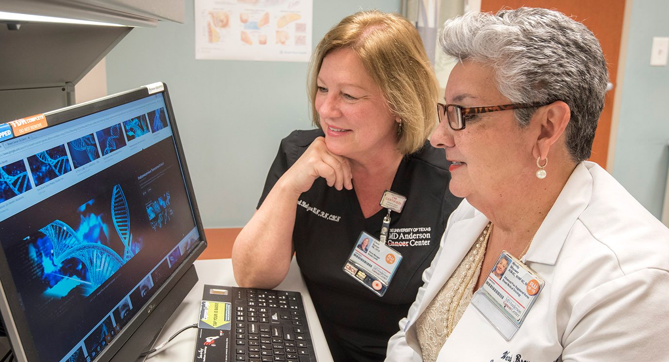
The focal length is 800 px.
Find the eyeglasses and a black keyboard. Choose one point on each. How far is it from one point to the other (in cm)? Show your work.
Eyeglasses: at (462, 111), depth: about 97.4 cm
Black keyboard: at (271, 326), depth: about 104.9 cm
Offset across the image: about 36.5 cm
Depth offset = 104.9 - 97.4 = 7.5 cm
Straight-line distance = sqrt(offset across the image^2 + depth offset^2) = sqrt(36.5^2 + 7.5^2) = 37.3 cm
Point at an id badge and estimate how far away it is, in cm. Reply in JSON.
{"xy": [508, 294], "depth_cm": 97.1}
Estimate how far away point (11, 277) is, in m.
0.75
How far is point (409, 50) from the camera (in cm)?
126.4
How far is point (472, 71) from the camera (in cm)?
96.9
